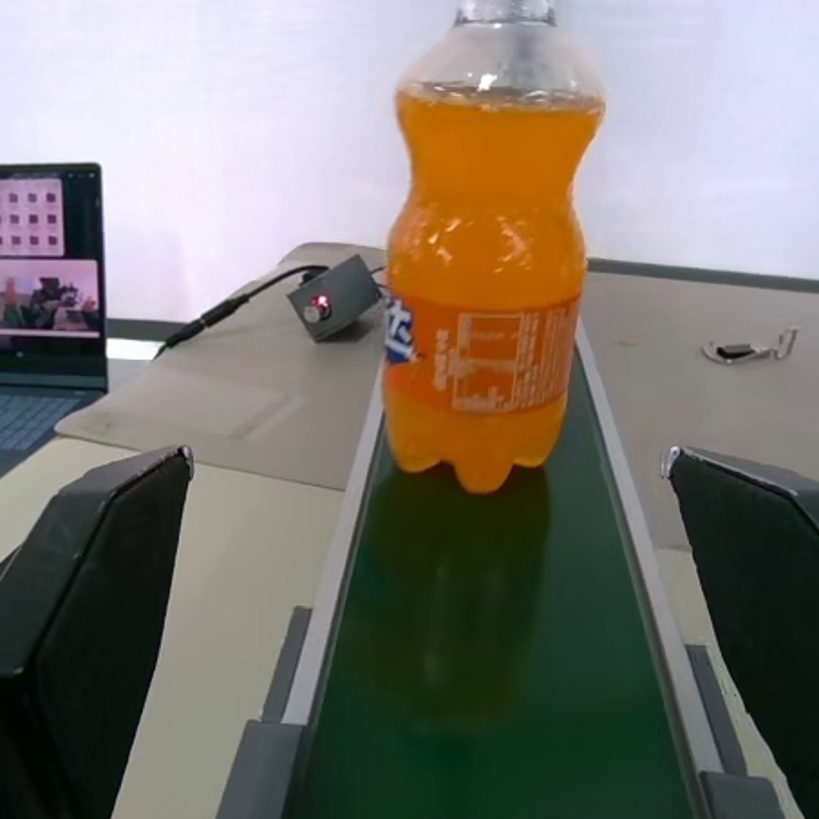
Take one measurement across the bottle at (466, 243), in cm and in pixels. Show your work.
Real span ≈ 6.0 cm
Endpoints: (389, 239), (584, 251)
Apparent span = sqrt((584 - 389)^2 + (251 - 239)^2) = 195 px
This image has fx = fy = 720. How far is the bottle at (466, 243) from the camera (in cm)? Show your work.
Distance = focal length * real span / apparent span = 720 * 6.0 / 195 = 22.2 cm
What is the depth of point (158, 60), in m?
0.746
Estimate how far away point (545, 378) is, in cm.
22.2
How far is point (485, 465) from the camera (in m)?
0.228
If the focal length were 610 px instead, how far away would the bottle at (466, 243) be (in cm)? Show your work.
Distance = focal length * real span / apparent span = 610 * 6.0 / 195 = 18.8 cm
